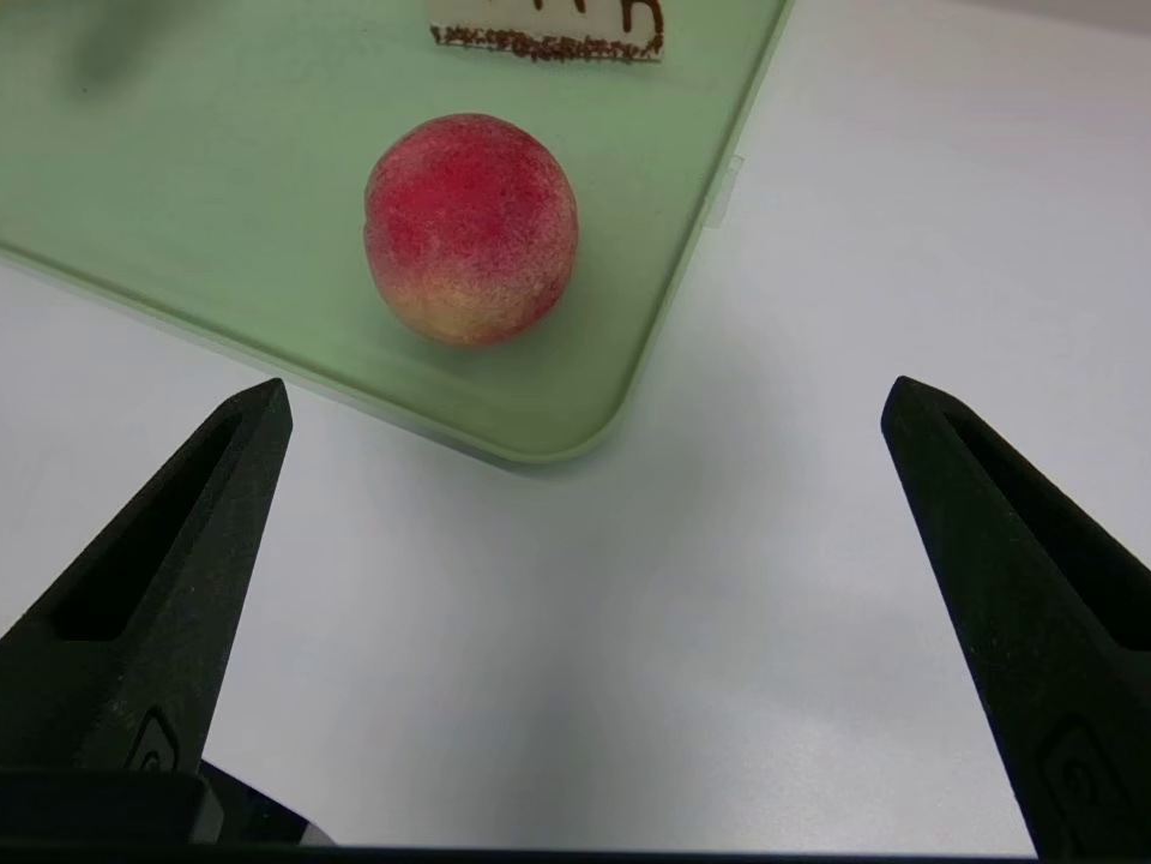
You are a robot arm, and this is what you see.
Which is at less depth: the green tray at x=140, y=139 or the peach at x=470, y=235? Reply in plain English. -> Between the peach at x=470, y=235 and the green tray at x=140, y=139, the nearer to the camera turns out to be the peach.
Verify: width of the peach at x=470, y=235 > 3 centimetres? (Y/N) -> Y.
